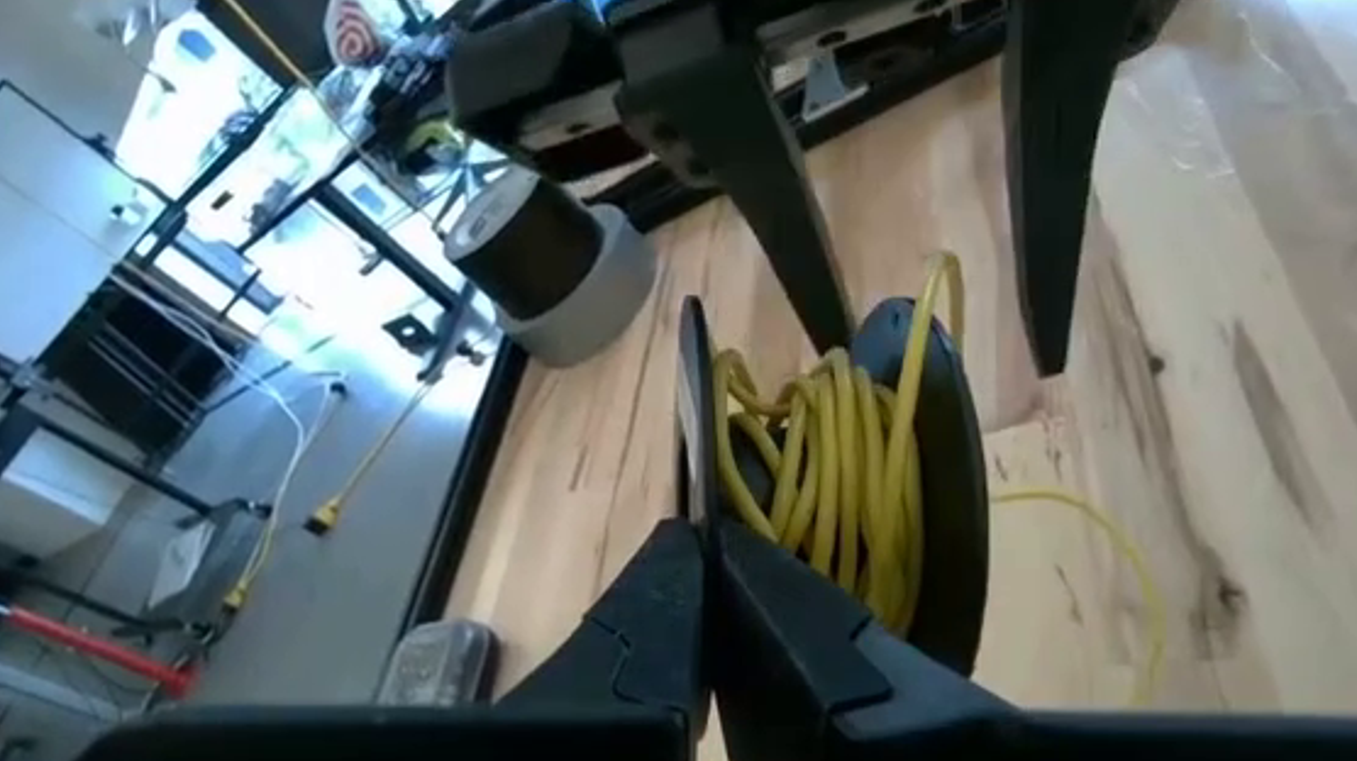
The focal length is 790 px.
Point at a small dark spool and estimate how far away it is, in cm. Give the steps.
Position in the image: (525, 230)
Edge pixels: (480, 289), (571, 198)
Size in the image = sqrt((571 - 480)**2 + (289 - 198)**2) = 129 px
True size ~ 10.2 cm
Distance from the camera = focal length * true size / size in the image = 790 * 10.2 / 129 = 62.5 cm
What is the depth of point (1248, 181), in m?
0.362
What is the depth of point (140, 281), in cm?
437.6
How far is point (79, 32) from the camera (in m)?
3.767
